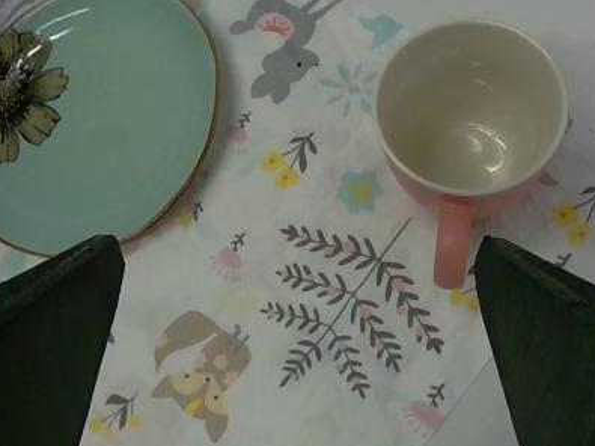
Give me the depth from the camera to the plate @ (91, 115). 41.0 cm.
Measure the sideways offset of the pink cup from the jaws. 10.1 cm to the right.
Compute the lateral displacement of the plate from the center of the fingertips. 14.2 cm to the left.
